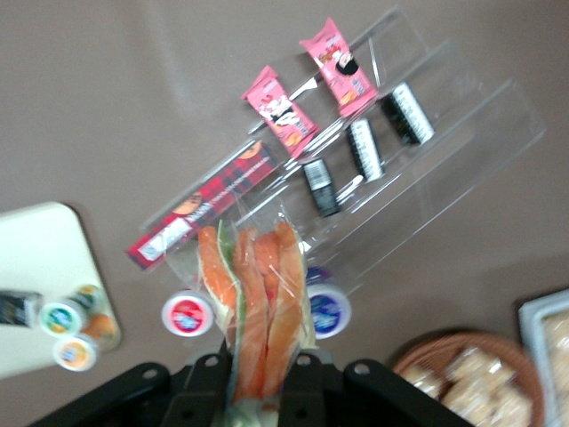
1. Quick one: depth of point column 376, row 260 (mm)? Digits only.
585
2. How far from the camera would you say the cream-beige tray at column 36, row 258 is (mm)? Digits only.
565
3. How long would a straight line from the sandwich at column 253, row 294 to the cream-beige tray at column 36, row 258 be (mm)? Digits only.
587
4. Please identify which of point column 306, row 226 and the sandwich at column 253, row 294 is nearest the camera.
sandwich at column 253, row 294
